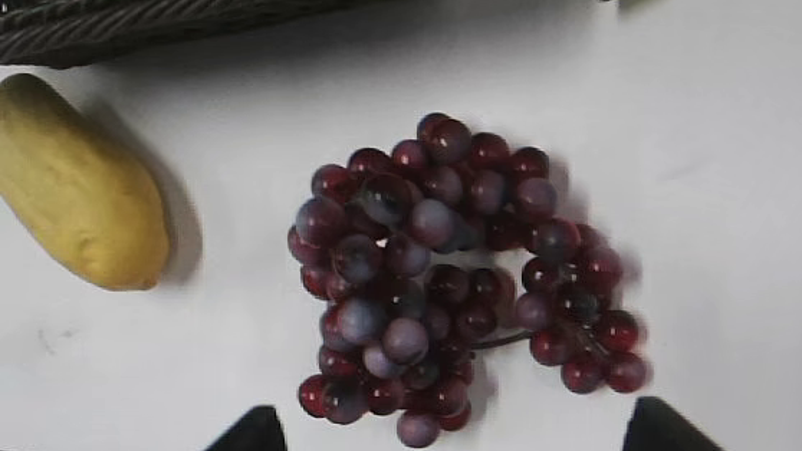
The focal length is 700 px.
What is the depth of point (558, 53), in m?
0.304
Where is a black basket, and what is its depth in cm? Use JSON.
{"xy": [46, 30], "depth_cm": 25.5}
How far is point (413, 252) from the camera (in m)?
0.271
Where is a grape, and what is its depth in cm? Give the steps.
Position in the image: (407, 336)
Edges: (405, 319), (405, 364)
Span in the image = 364 - 319 = 45 px
Physical span: about 1.7 cm
Depth = focal length * physical span / span in the image = 700 * 1.7 / 45 = 26.4 cm
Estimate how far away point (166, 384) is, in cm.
38.8
